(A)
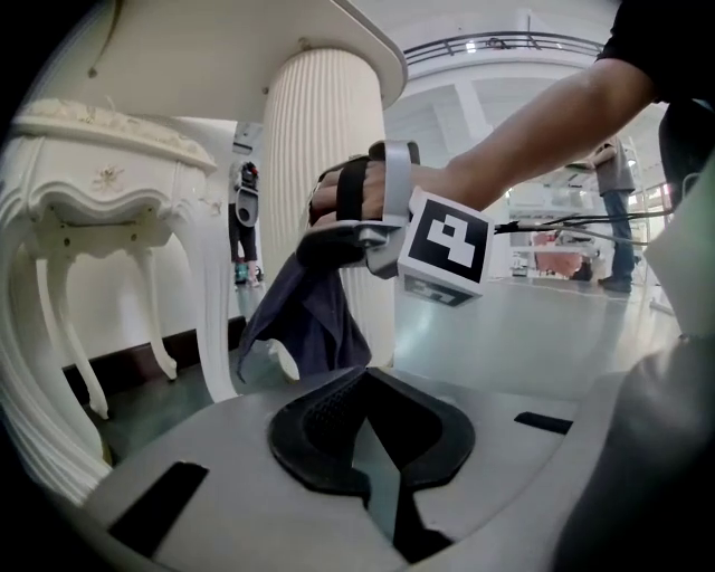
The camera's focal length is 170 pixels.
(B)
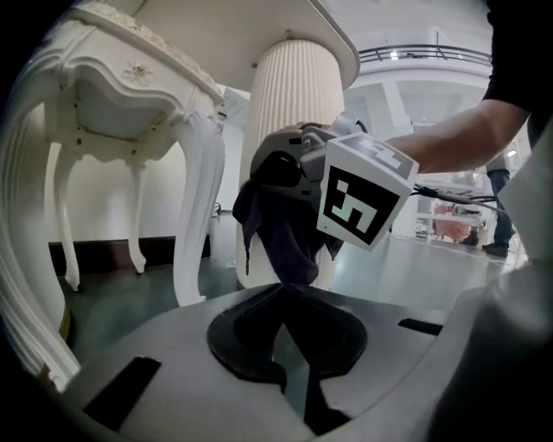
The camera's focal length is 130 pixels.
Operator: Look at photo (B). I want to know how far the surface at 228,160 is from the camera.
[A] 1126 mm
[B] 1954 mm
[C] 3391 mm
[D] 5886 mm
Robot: C
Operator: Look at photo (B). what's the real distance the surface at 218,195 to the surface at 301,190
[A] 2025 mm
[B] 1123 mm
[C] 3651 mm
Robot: C
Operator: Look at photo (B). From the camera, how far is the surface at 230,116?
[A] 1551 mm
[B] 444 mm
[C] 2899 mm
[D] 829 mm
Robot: C
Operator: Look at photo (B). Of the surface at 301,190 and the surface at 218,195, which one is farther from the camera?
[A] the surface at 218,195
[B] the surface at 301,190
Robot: A
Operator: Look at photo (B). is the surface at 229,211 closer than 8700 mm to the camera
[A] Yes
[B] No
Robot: A
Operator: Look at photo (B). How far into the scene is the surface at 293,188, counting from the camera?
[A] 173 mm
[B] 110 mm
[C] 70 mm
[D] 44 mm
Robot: A
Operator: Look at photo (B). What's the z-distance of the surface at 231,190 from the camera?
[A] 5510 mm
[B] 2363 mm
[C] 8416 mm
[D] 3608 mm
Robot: D
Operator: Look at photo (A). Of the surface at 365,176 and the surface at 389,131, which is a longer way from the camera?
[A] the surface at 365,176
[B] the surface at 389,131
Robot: B
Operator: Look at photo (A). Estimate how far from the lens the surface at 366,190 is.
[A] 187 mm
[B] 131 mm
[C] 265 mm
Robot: B
